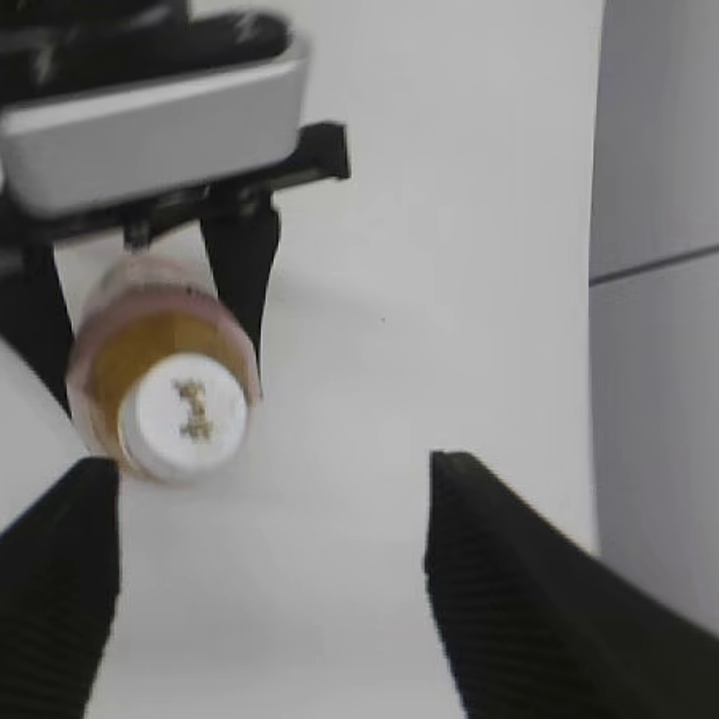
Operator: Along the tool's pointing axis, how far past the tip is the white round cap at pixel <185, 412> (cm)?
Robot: 6.9 centimetres or so.
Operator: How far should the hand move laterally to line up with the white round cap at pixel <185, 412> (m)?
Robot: Should be 0.022 metres to the left.
